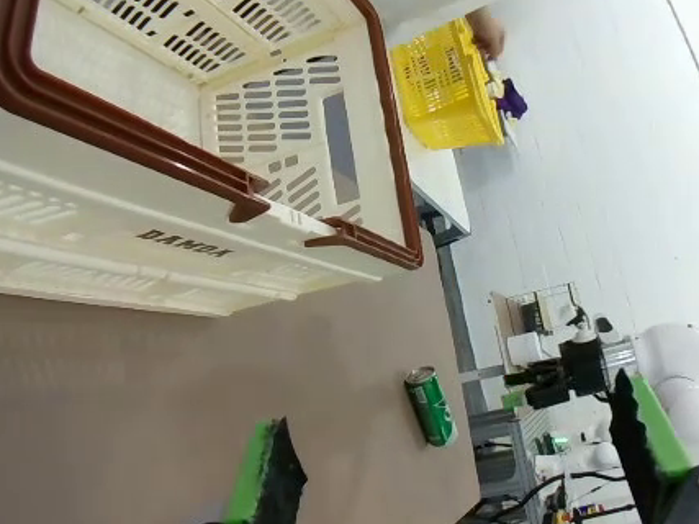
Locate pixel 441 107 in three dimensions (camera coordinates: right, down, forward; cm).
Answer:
(20.8, -36.0, 133.1)

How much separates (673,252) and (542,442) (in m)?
2.371

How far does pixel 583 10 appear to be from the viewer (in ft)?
15.486

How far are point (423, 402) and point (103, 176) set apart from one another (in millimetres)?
803

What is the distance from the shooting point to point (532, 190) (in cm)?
484.9

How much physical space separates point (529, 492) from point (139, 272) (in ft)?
8.186

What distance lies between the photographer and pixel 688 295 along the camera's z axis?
4121mm

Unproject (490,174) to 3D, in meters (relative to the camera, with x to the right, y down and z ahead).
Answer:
(1.227, -0.773, 5.059)

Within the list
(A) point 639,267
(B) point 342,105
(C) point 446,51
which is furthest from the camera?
(A) point 639,267

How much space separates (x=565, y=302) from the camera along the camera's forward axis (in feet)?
10.239

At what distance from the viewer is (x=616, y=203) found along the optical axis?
4.490 meters

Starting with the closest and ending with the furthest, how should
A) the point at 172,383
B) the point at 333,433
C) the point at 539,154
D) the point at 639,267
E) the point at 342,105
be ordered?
the point at 172,383, the point at 342,105, the point at 333,433, the point at 639,267, the point at 539,154

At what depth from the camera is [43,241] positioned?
0.879ft

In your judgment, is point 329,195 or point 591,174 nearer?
point 329,195

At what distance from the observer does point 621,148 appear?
14.770 ft

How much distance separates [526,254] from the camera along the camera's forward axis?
4.825 meters

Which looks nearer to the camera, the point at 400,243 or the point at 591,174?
the point at 400,243

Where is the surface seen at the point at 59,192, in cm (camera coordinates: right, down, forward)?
(-11.4, -2.7, 21.3)

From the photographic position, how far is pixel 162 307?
45.5 centimetres

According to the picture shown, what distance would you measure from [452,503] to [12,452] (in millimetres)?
851

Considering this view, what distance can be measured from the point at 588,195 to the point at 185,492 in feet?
15.518

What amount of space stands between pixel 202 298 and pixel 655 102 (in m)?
4.927
